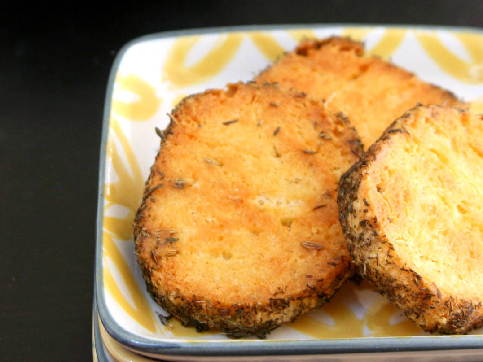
The golden brown baked slice @ [246, 209] appears at a camera distance of 36 cm.
The physical width of the golden brown baked slice @ [246, 209] comes out to 5 cm.
